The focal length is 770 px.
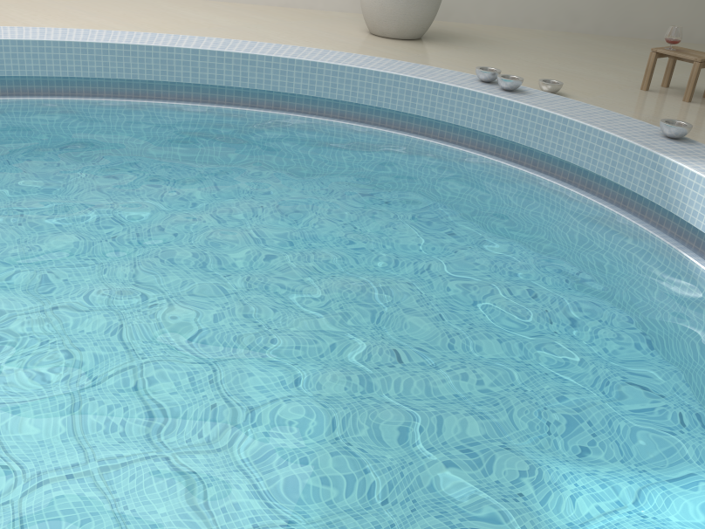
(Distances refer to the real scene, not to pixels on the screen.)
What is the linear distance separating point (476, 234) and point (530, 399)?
1.15 meters

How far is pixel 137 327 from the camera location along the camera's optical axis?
2311mm

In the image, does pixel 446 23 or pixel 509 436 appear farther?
pixel 446 23

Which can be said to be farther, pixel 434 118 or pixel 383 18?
pixel 383 18

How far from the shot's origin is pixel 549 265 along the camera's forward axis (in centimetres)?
302

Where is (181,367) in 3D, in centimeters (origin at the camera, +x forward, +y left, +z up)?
(215, 48, -29)

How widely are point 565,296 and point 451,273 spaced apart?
41cm

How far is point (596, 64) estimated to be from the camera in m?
5.57

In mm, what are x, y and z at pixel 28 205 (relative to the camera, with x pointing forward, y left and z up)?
(3026, 1287, 234)

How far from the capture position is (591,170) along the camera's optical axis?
3713 millimetres

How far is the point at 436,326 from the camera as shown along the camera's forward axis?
98.7 inches

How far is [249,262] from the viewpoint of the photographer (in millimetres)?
2782

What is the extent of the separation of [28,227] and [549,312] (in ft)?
6.29

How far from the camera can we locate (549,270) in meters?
2.99

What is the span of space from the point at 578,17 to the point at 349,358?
215 inches

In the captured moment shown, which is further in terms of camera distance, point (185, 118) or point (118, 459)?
point (185, 118)

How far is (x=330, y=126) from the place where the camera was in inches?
175

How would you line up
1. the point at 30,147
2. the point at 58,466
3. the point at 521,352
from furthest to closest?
the point at 30,147 → the point at 521,352 → the point at 58,466

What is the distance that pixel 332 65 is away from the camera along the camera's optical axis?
14.4 ft

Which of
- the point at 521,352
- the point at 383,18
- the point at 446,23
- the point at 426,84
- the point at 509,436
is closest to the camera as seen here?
the point at 509,436

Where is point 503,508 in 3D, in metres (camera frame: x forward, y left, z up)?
(1.79, -0.35, -0.56)

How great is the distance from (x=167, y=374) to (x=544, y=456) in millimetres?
1020

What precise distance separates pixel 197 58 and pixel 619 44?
378 centimetres
